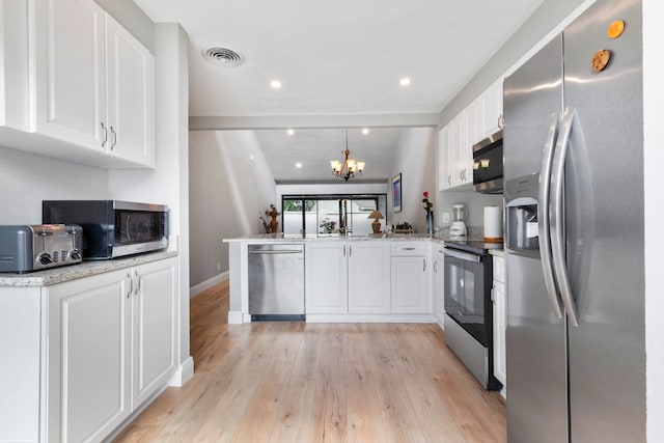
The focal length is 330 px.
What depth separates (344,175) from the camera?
21.3ft

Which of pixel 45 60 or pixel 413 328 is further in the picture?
pixel 413 328

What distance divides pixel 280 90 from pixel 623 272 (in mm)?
3152

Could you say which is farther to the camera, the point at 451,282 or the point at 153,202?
the point at 451,282

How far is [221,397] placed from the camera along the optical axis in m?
2.09

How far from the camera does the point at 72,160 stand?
6.38 feet

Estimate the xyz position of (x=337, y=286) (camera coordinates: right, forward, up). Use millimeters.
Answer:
(62, 3605, -710)

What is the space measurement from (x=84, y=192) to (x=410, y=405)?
2393mm

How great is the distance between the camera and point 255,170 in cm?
806

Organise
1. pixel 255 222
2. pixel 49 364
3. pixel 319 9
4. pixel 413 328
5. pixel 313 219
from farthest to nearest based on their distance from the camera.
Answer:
pixel 313 219
pixel 255 222
pixel 413 328
pixel 319 9
pixel 49 364

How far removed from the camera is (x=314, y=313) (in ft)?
11.9

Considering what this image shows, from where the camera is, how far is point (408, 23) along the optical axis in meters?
2.25

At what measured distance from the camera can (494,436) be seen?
1705 millimetres

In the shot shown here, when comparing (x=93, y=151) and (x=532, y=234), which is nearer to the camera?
(x=532, y=234)

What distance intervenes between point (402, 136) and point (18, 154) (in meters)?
6.84

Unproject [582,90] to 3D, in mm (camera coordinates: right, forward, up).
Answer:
(750, 993, 391)

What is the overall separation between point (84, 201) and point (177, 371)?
49.9 inches

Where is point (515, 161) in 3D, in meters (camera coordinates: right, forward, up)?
(0.76, 1.37, 0.25)

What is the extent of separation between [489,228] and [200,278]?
13.6 ft

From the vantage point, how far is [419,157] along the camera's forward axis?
6.20 metres

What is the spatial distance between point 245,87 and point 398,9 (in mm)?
1731

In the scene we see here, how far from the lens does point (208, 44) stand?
2490mm

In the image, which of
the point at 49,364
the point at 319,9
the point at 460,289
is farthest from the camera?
the point at 460,289
